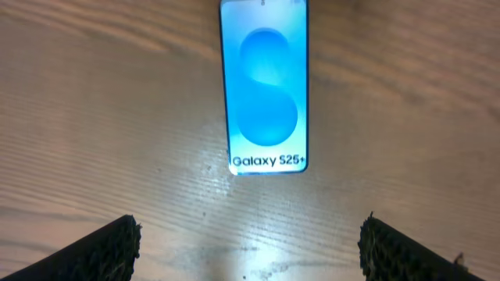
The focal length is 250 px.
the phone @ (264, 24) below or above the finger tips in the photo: above
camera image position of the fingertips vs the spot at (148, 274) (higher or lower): higher
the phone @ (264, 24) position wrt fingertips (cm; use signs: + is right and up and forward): (1, 7, 16)
